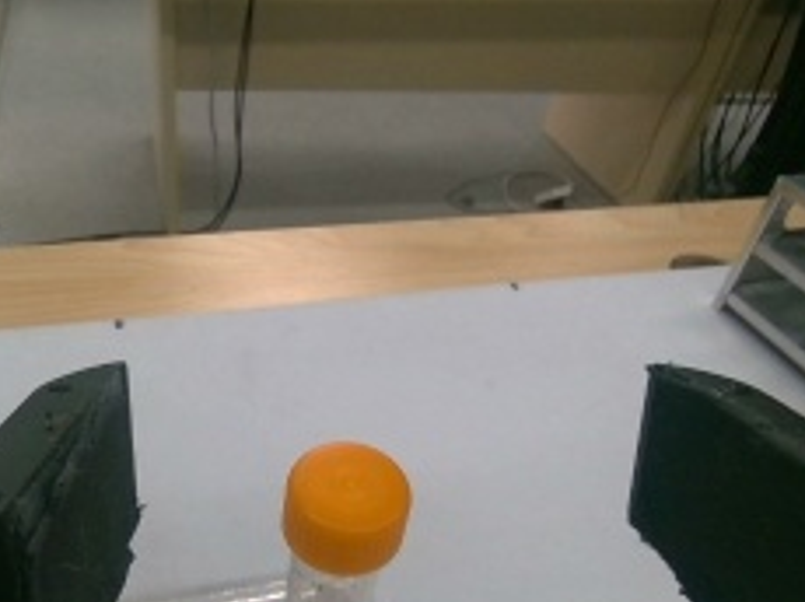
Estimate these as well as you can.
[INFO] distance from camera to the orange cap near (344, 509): 12.1 cm.
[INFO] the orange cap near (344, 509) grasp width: 2.0 cm.
